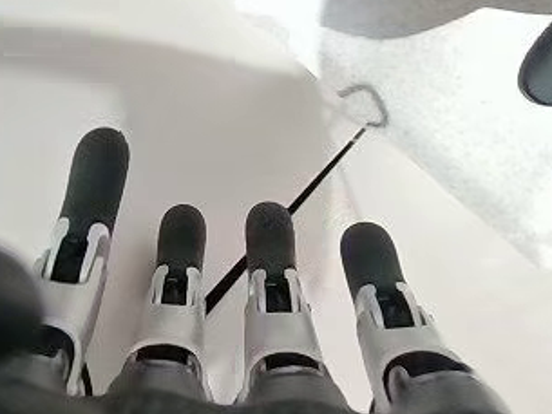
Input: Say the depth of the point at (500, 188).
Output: Around 52.3 cm.
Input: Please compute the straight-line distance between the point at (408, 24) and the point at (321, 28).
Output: Around 7.7 cm.
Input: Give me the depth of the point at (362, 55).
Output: Around 53.0 cm.
